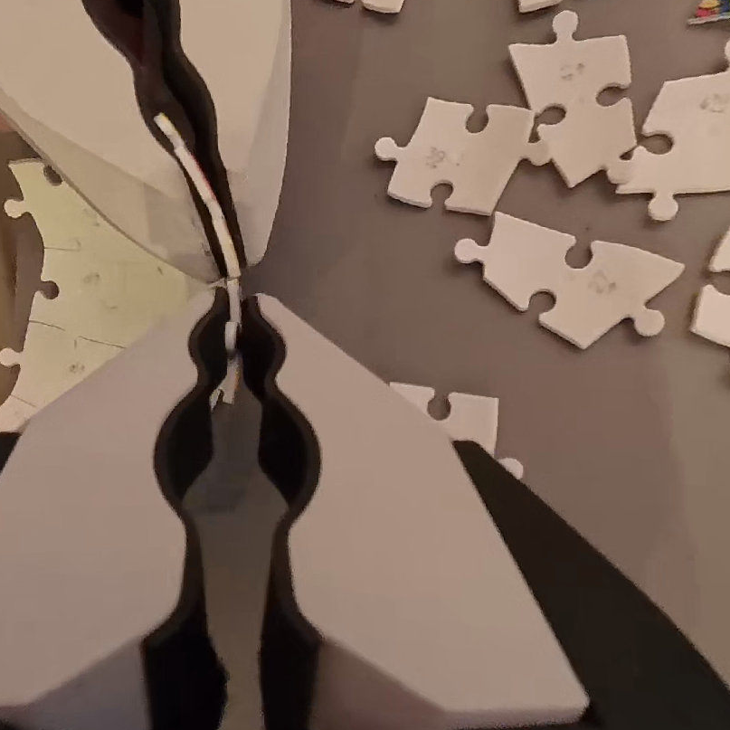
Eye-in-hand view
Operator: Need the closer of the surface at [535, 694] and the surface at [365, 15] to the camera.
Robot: The surface at [535, 694]
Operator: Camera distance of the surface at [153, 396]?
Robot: About 9.8 centimetres
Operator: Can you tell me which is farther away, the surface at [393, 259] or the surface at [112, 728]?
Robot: The surface at [393, 259]
